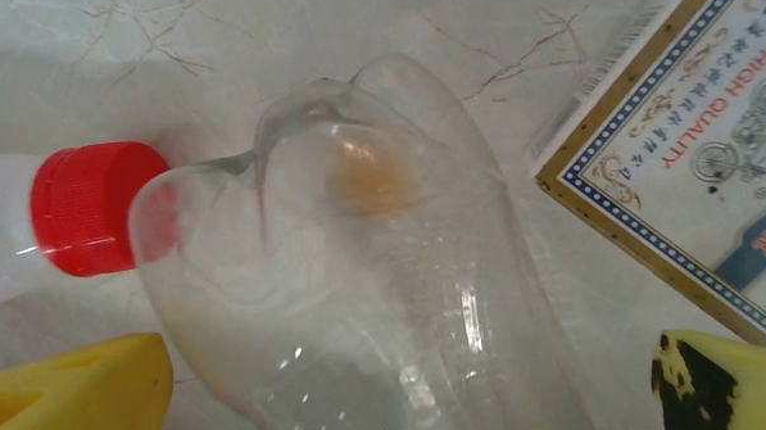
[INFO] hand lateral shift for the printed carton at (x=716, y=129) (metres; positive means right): +0.056
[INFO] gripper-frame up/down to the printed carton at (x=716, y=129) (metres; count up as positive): +0.039
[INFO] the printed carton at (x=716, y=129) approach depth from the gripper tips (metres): 0.017
